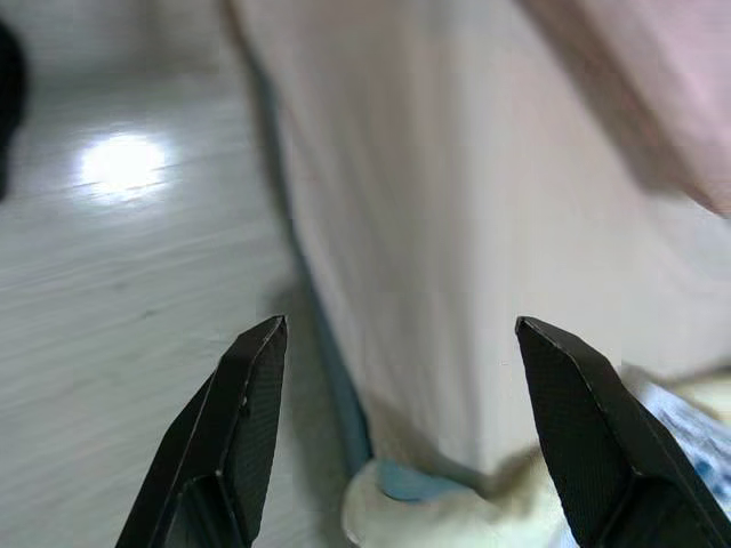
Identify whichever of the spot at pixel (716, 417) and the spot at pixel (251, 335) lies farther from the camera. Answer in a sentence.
Of the two, the spot at pixel (716, 417) and the spot at pixel (251, 335), the farther is the spot at pixel (716, 417).
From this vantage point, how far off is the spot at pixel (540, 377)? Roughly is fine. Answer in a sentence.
The spot at pixel (540, 377) appears at a camera distance of 10 cm.
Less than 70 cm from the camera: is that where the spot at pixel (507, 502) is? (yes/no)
yes
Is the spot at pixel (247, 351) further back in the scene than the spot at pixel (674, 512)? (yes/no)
yes
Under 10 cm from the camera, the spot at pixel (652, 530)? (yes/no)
yes
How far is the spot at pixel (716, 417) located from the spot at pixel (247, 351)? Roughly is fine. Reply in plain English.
Straight-line distance, the spot at pixel (716, 417) to the spot at pixel (247, 351): 47 cm.
